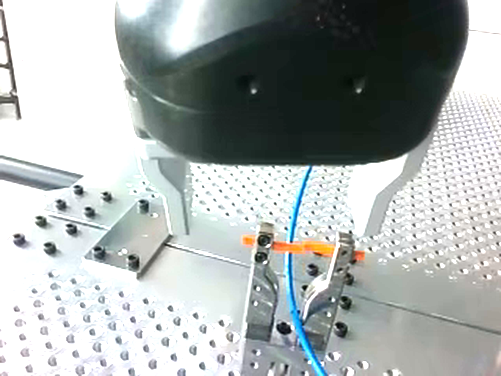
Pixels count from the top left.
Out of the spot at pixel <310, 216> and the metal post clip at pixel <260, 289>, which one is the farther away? the spot at pixel <310, 216>
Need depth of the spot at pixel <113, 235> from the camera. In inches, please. 16.2 inches
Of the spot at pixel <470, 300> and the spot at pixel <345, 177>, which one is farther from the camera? the spot at pixel <345, 177>
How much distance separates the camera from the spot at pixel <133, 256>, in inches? 15.0 inches
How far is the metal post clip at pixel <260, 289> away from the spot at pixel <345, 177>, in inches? 16.2 inches
